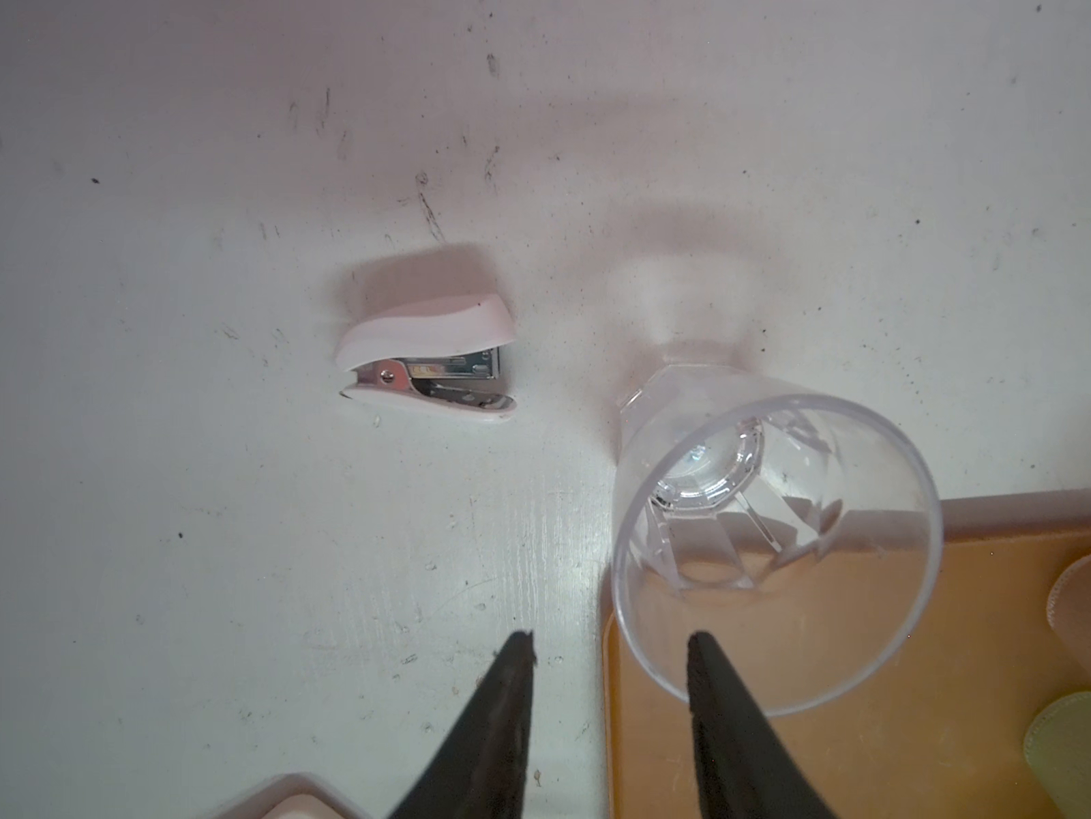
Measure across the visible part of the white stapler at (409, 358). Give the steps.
Physical span ≈ 5.5 cm
Edges: (335, 359), (498, 357)
Span in pixels = √((498 − 335)² + (359 − 357)²) = 163 px
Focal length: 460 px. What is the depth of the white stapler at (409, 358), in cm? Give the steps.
Distance = focal length × physical span ÷ span in pixels = 460 × 5.5 ÷ 163 = 15.5 cm
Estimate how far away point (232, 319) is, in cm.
17.0
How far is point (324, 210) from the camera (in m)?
0.163
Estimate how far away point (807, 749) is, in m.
0.244
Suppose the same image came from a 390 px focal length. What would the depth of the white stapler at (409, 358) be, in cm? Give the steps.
Distance = focal length × physical span ÷ span in pixels = 390 × 5.5 ÷ 163 = 13.2 cm
